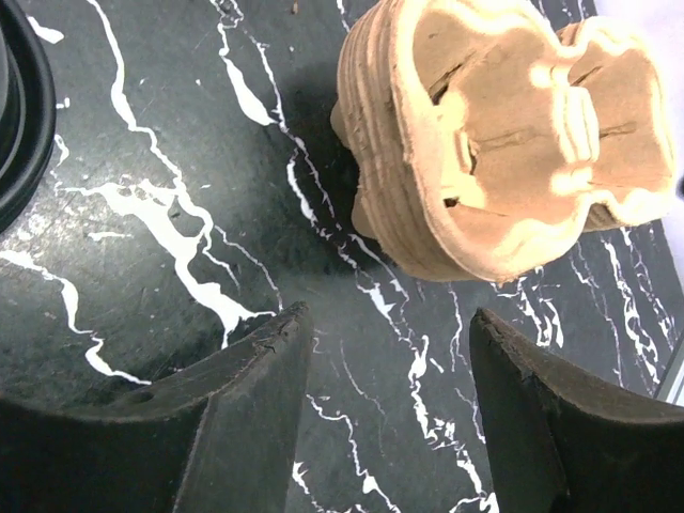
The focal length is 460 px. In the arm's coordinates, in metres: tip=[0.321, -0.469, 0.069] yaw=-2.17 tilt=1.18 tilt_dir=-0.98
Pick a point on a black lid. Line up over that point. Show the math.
Black lid: pixel (3, 98)
Going straight down, the gripper lands at: (307, 318)
Error right in the image ≈ -0.101 m
Error up in the image ≈ 0.044 m
Image right, in the arm's axes = (cos(yaw), sin(yaw)) = (cos(-2.17), sin(-2.17)) = (-0.564, -0.826)
Image up, in the arm's axes = (-sin(yaw), cos(yaw)) = (0.826, -0.564)
Move = error right × image right + error up × image up = -0.101 × (-0.564, -0.826) + 0.044 × (0.826, -0.564) = (0.093, 0.059) m
New position = tip + move = (0.321, -0.469) + (0.093, 0.059) = (0.414, -0.410) m
Distance to move = √(0.093² + 0.059²) = 0.110 m
Lined up to begin with (within 0.02 m)? 0.110 ≥ 0.02, so no
